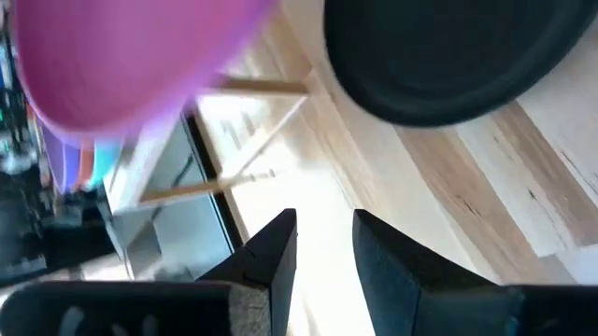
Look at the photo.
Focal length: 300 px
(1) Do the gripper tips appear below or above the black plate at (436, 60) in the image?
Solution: below
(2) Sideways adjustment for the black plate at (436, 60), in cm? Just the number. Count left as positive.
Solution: -9.5
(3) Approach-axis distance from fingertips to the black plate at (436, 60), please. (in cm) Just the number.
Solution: 15.3
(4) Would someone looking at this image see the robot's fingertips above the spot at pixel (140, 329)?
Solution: yes
